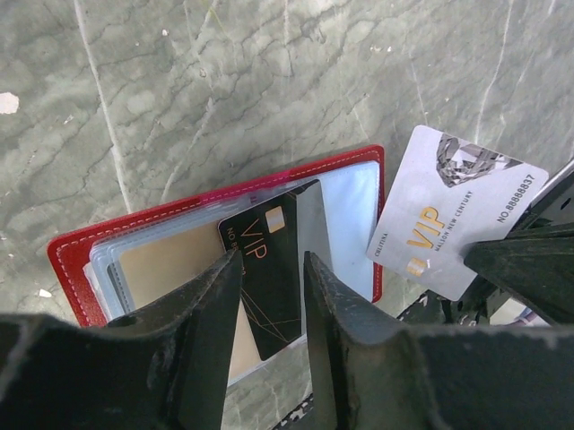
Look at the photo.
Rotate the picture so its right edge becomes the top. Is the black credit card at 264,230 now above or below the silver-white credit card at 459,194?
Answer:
below
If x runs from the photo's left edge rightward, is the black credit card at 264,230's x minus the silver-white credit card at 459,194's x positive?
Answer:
no
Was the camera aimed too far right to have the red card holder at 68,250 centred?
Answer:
yes
